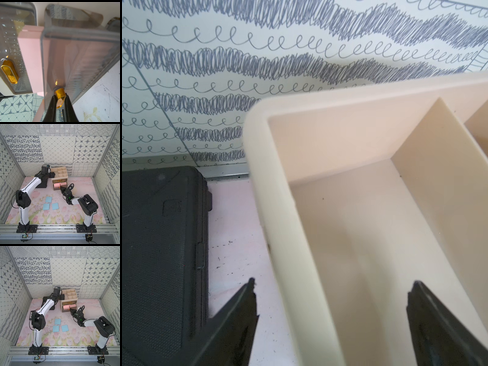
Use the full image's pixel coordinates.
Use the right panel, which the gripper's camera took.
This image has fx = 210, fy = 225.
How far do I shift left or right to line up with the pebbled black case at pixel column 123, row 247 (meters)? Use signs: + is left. +0.227
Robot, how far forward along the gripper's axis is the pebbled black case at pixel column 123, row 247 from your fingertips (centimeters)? 10.4
